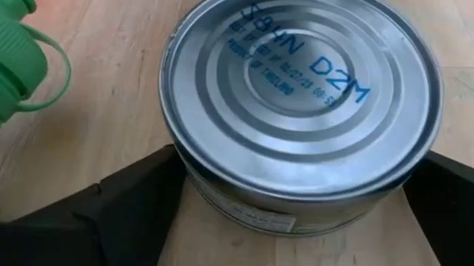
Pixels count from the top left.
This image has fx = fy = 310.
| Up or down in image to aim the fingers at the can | up |
